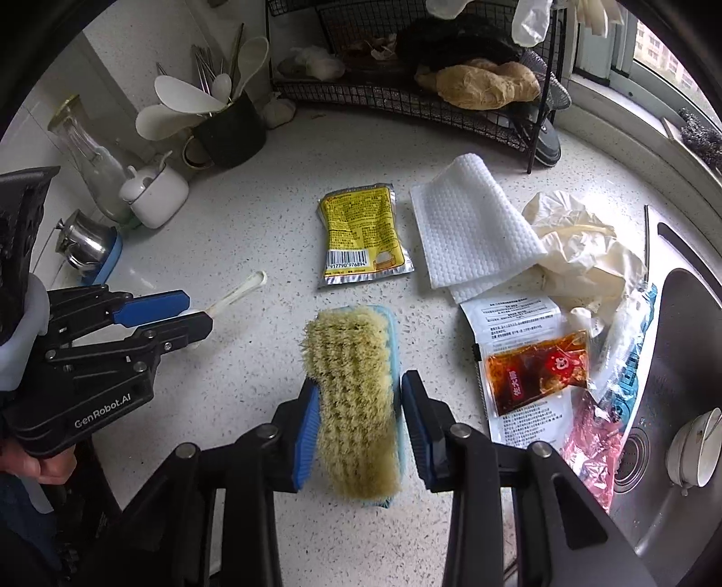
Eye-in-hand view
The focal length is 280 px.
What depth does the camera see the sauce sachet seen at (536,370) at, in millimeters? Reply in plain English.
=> The camera sees the sauce sachet seen at (536,370) at a depth of 144 millimeters.
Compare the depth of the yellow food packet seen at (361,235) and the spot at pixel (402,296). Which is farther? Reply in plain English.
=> Between the yellow food packet seen at (361,235) and the spot at pixel (402,296), the one lying at greater depth is the yellow food packet seen at (361,235).
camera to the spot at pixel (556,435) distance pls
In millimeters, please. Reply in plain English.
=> In this image, the depth of the spot at pixel (556,435) is roughly 124 millimeters.
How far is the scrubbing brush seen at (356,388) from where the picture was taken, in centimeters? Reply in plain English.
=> The scrubbing brush seen at (356,388) appears at a camera distance of 10.1 centimeters.
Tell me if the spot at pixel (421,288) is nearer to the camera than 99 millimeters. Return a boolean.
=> false
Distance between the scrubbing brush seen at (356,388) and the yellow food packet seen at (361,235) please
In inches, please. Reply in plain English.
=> In the real scene, the scrubbing brush seen at (356,388) and the yellow food packet seen at (361,235) are separated by 5.6 inches, point to point.
